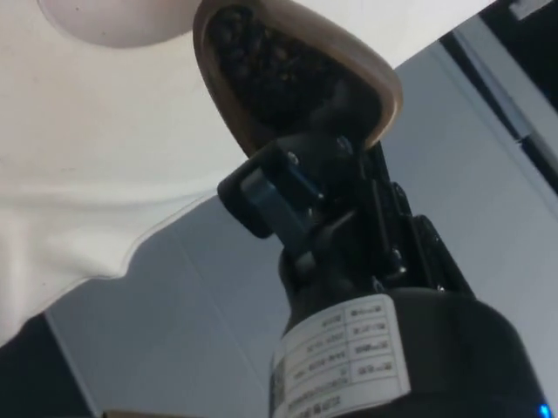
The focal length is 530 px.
**Question:** What distance separates the spot at 498,248 from the camera, in meters? A rough figure will do.
**Answer:** 1.2 meters

**Question:** Would you say the spot at 19,353 is behind the spot at 109,175, depth-wise, from the camera's view? Yes or no?
**Answer:** Yes

**Question:** Is the spot at 90,68 nearer the camera than the spot at 389,147, or is it the reverse?
**Answer:** The spot at 90,68

**Question:** Looking at this photo, what's the depth of the spot at 222,288, in meters? A rough figure will do.
**Answer:** 1.3 meters

